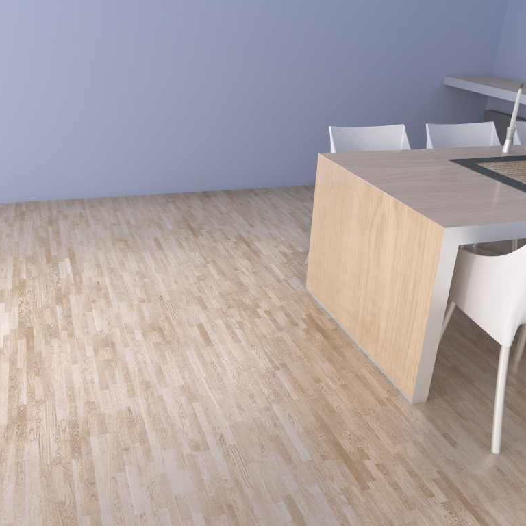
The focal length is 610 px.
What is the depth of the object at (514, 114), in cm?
298.0
